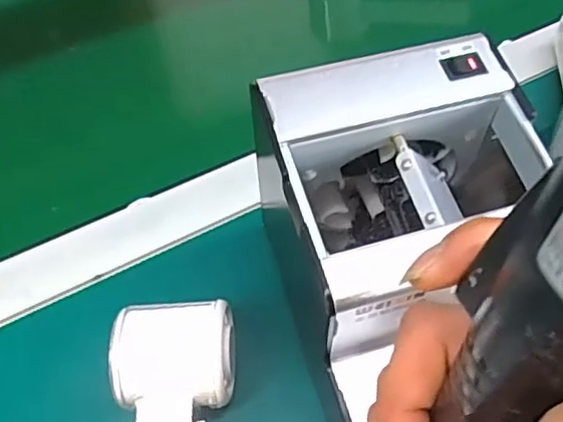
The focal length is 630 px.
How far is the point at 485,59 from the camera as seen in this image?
30.7 centimetres

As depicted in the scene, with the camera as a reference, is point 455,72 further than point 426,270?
Yes

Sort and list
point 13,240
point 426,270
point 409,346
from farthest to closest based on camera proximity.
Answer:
point 13,240 → point 409,346 → point 426,270

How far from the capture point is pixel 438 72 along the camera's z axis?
0.996 ft

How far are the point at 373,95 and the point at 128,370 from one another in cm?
18.7

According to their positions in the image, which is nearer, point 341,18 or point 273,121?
point 273,121

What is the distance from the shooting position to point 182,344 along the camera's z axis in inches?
13.22

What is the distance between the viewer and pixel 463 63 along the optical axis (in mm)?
305

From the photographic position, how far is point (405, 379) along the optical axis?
0.175m

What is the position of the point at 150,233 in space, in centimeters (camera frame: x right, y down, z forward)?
(-8.8, 1.5, 43.9)

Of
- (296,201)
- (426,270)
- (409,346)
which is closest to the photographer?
(426,270)

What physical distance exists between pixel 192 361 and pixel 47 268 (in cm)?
14.6

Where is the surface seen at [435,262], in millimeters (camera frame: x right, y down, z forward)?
(38, 13, 152)

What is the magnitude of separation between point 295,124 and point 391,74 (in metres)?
0.056

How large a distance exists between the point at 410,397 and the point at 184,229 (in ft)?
0.933

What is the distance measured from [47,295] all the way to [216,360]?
0.137 m

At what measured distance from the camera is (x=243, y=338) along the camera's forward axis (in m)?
0.395

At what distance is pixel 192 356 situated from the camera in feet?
1.098

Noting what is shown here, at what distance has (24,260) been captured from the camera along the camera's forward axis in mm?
434

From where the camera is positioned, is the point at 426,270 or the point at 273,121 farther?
the point at 273,121

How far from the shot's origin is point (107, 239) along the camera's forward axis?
1.451ft

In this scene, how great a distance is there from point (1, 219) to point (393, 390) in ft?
1.583

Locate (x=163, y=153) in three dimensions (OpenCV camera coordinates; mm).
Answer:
(-118, -58, 657)
